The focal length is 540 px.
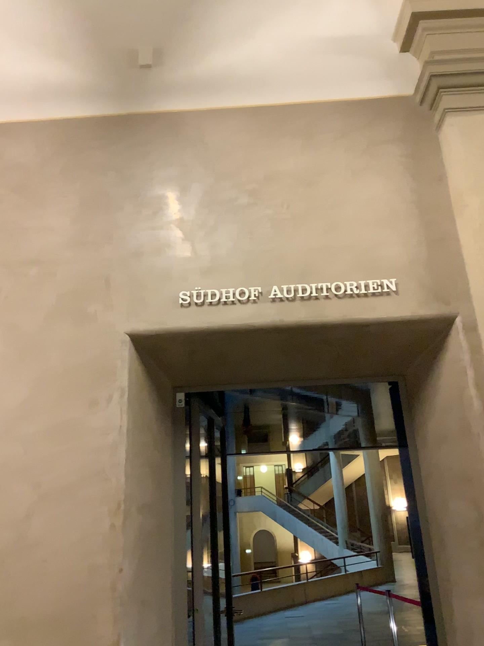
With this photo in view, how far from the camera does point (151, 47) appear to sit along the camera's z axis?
12.0ft

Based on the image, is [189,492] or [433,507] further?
[189,492]

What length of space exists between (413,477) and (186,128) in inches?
101

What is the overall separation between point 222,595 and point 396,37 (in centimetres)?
401

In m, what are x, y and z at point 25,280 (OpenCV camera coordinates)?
(-1.24, -0.21, 3.09)

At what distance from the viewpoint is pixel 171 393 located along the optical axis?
11.0ft

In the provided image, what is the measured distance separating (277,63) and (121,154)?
1.22m

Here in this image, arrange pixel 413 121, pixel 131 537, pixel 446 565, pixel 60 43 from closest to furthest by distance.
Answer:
pixel 131 537
pixel 446 565
pixel 413 121
pixel 60 43

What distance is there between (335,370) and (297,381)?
0.25 m

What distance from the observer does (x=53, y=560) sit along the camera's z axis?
2561mm

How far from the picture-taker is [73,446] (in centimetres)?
274

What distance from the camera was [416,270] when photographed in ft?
9.92

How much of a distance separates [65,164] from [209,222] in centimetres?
100

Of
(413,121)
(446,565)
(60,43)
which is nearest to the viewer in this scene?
(446,565)

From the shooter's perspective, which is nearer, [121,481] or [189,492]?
[121,481]

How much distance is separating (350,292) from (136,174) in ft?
4.91

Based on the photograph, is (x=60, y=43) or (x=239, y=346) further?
(x=60, y=43)

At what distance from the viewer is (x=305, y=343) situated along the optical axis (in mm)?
3094

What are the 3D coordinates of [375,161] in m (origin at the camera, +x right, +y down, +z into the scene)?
(0.82, -0.94, 3.28)

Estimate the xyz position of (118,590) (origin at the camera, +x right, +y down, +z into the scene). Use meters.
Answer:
(-0.58, 1.30, 2.54)

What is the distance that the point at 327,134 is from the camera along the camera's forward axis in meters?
3.37

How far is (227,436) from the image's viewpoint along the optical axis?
15.8 ft

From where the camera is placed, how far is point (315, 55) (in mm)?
3580
